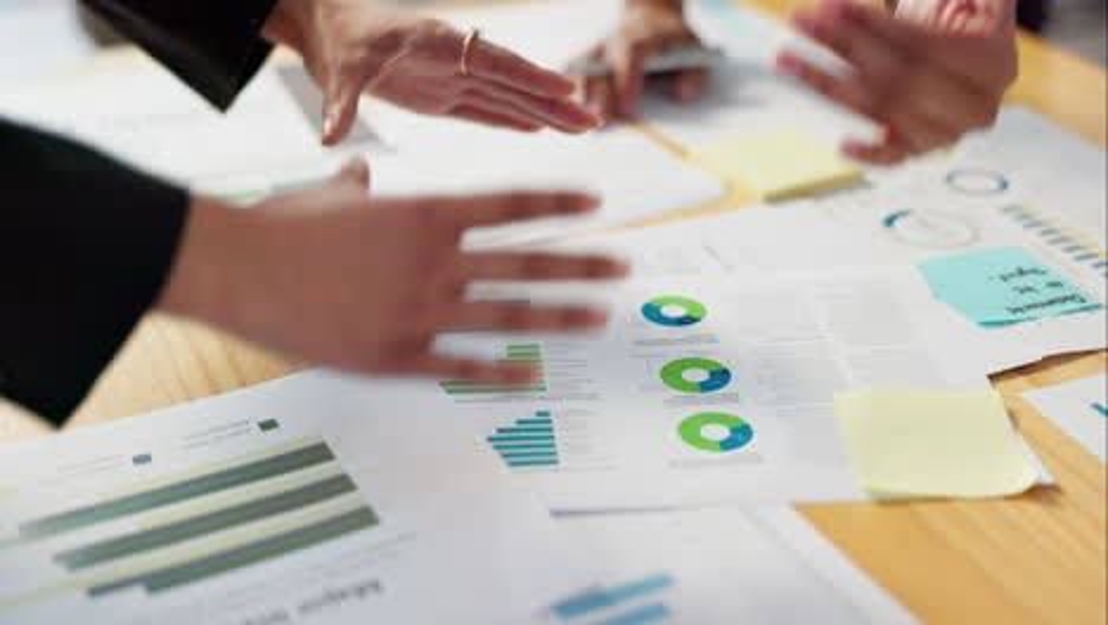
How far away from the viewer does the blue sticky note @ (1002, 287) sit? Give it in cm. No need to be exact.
73

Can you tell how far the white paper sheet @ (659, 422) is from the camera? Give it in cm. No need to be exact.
65

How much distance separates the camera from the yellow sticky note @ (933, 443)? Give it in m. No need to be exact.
0.64

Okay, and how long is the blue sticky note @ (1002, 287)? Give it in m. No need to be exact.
0.08

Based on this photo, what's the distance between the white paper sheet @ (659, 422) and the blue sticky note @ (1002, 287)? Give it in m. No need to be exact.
0.19

